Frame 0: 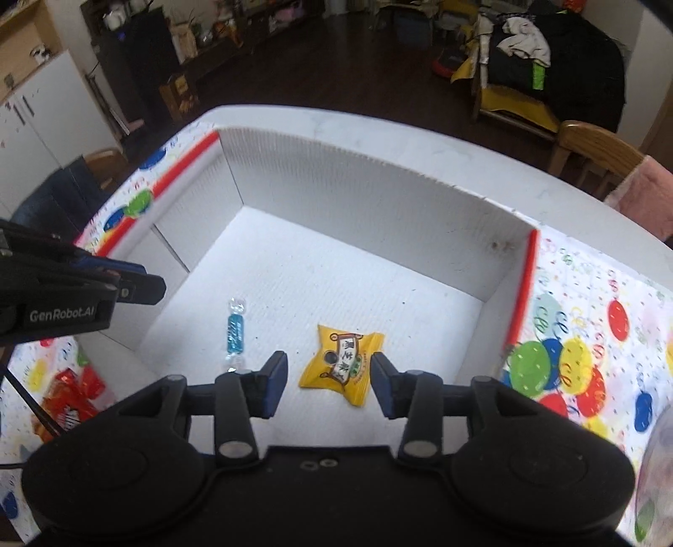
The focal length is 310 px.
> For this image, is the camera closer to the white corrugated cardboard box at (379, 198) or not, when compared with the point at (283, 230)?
yep
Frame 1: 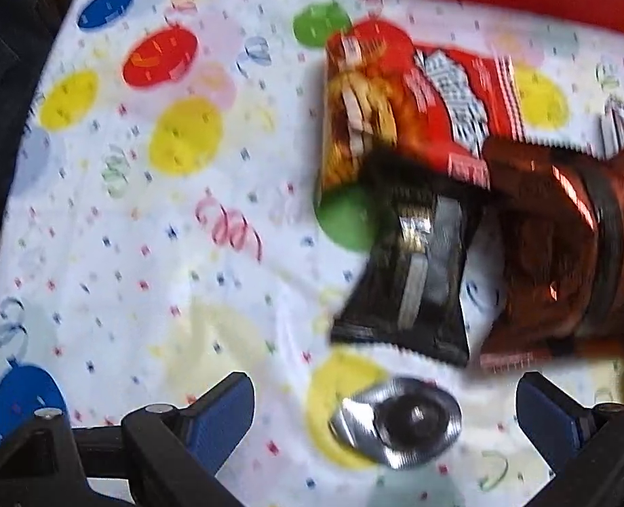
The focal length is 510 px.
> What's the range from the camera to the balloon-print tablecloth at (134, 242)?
Its depth is about 225 millimeters.
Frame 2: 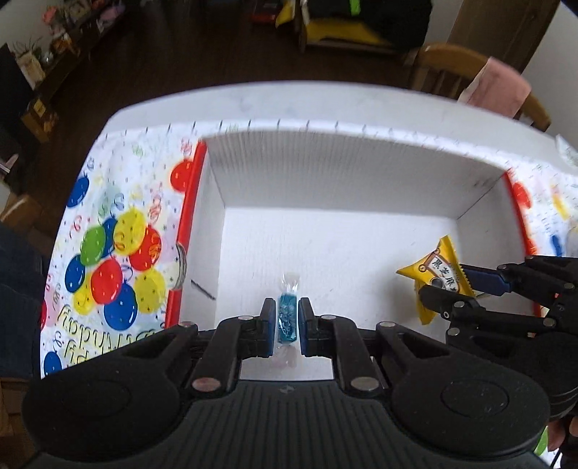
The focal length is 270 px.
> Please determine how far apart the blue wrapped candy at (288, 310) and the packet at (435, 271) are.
Close to 125 millimeters.
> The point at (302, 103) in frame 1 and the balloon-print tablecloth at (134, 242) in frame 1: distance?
Somewhere around 110 millimeters.
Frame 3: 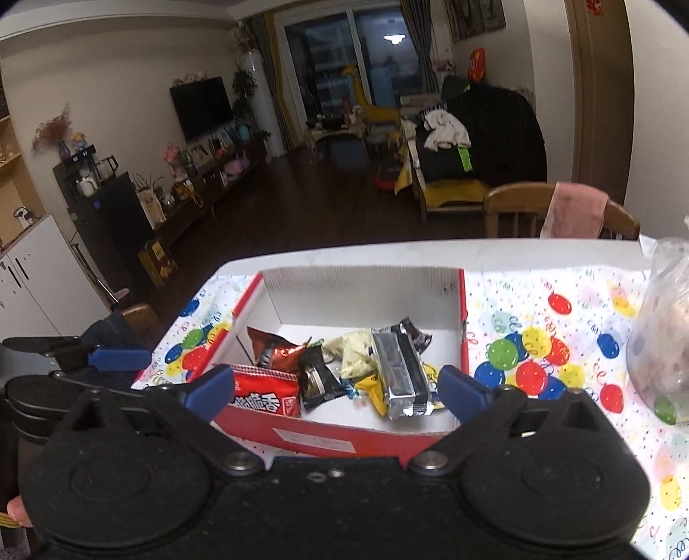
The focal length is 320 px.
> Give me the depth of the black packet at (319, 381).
The black packet at (319, 381) sits about 383 millimeters away.
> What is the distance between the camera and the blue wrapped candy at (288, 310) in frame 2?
Looks like 140 millimeters.
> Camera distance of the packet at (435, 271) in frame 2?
I'd say 187 millimeters.
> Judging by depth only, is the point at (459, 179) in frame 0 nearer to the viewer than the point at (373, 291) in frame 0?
nope
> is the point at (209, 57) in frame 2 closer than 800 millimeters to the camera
nope
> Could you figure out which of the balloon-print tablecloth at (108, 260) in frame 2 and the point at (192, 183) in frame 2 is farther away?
The balloon-print tablecloth at (108, 260) in frame 2, it's more distant.
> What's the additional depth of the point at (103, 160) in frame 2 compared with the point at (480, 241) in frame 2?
Just about 78 millimeters.
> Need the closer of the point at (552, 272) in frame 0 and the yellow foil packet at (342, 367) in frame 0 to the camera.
The yellow foil packet at (342, 367) in frame 0 is closer to the camera.
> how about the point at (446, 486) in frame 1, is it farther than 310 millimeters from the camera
nope
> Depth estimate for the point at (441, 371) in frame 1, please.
Looks like 201 millimeters.
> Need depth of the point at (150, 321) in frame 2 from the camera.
Roughly 238 millimeters.
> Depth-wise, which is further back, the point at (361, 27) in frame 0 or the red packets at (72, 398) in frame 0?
The point at (361, 27) in frame 0 is more distant.
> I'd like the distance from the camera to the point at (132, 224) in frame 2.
276 millimeters.
